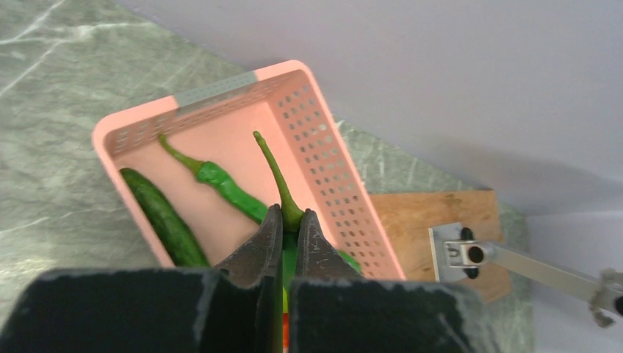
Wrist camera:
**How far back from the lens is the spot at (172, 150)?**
Approximately 30.8 centimeters

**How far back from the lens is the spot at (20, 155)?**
Approximately 24.8 centimeters

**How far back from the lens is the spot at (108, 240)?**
Approximately 27.3 centimeters

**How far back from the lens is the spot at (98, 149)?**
Approximately 20.9 centimeters

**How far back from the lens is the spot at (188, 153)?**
Approximately 32.3 centimeters

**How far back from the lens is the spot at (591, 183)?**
Approximately 58.8 centimeters

